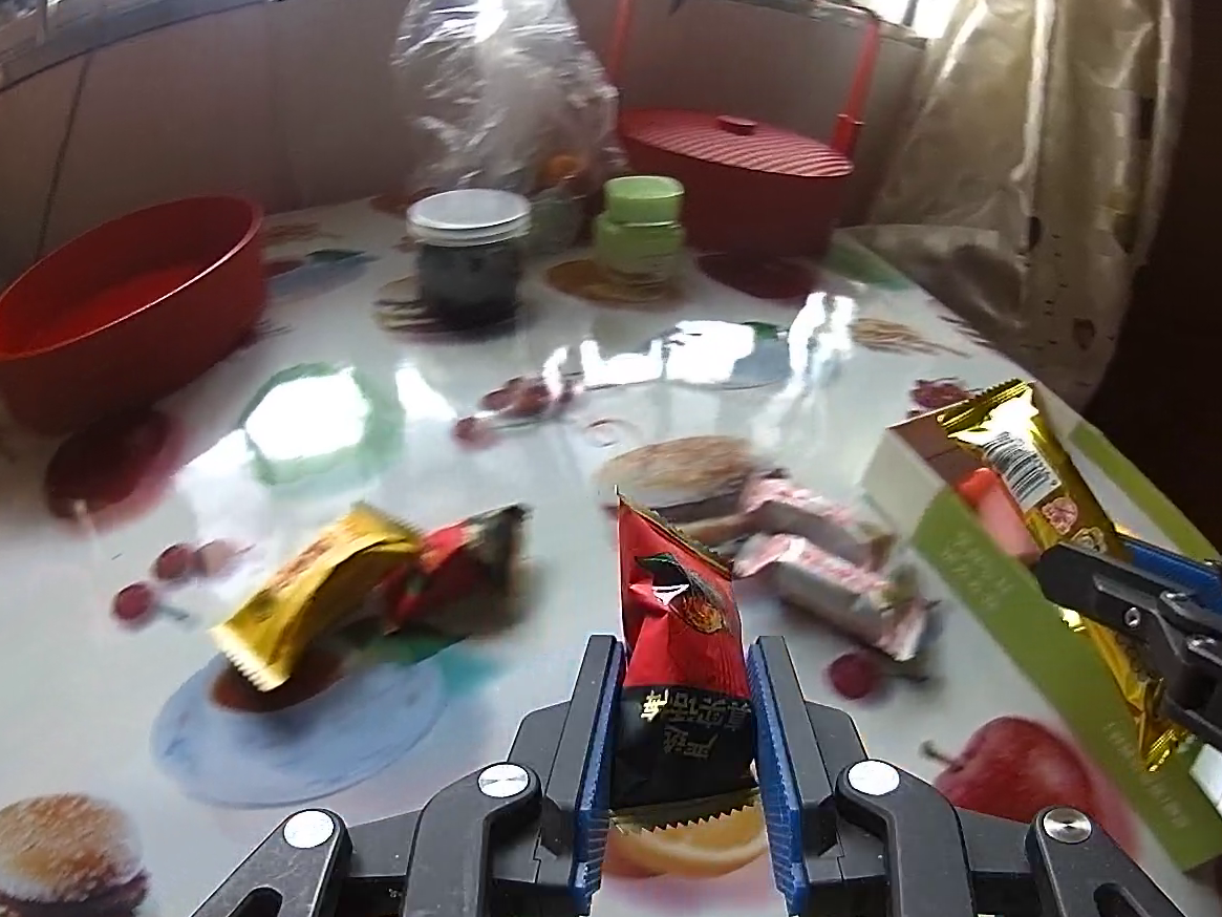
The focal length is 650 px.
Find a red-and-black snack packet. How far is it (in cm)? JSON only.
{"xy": [686, 713], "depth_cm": 10.0}
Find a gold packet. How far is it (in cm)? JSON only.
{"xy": [355, 552], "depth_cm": 20.4}
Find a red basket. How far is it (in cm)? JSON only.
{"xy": [763, 188], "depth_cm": 44.7}
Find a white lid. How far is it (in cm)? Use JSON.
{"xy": [453, 216], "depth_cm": 32.6}
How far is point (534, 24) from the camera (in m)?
0.36
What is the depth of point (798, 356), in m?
0.38
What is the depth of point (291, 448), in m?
0.26
